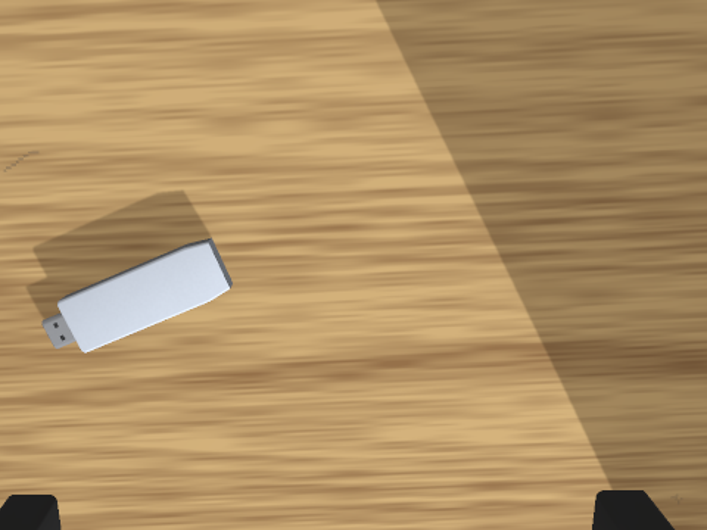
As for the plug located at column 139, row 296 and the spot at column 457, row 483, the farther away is the spot at column 457, row 483.
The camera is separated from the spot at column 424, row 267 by 16.8 cm.
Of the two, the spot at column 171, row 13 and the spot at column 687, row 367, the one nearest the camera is the spot at column 171, row 13.
